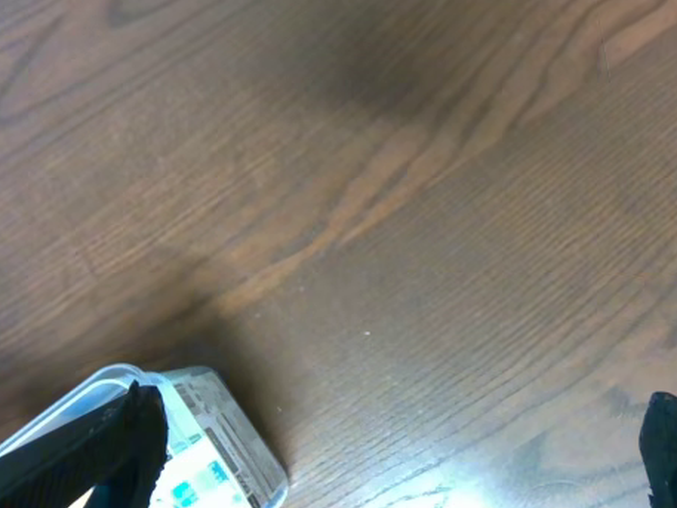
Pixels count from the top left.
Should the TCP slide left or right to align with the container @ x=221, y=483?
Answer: Left.
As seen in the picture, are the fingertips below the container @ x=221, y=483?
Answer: No.
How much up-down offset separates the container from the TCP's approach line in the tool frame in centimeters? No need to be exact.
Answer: 16 cm down.
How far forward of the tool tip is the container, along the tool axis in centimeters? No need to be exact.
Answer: 12 cm.
